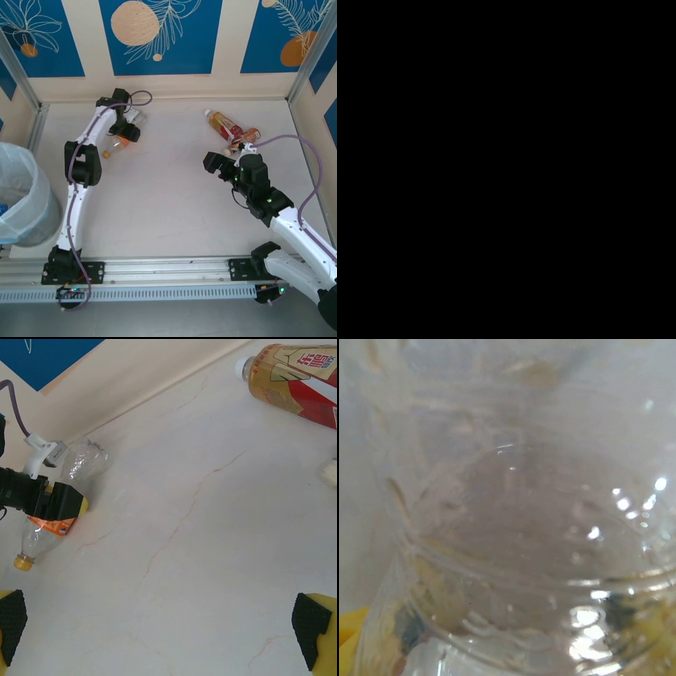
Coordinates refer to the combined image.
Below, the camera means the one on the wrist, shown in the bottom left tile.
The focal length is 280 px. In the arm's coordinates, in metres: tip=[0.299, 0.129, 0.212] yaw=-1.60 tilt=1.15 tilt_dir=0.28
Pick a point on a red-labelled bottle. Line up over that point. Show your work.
Red-labelled bottle: at (311, 381)
Going straight down, the gripper lands at: (289, 656)
Offset right in the image ~ 0.091 m
Offset up in the image ~ 0.234 m
Image right, in the arm's axes = (cos(yaw), sin(yaw)) = (cos(-1.60), sin(-1.60)) = (-0.029, -1.000)
Image up, in the arm's axes = (-sin(yaw), cos(yaw)) = (1.000, -0.029)
Move = offset right * image right + offset up * image up = 0.091 * (-0.029, -1.000) + 0.234 * (1.000, -0.029) = (0.231, -0.098) m
Goal = tip + move = (0.299, 0.129) + (0.231, -0.098) = (0.530, 0.031) m
Length of the move = sqrt(0.231**2 + (-0.098)**2) = 0.251 m
Already lined up (within 0.02 m)? 0.251 >= 0.02, so no
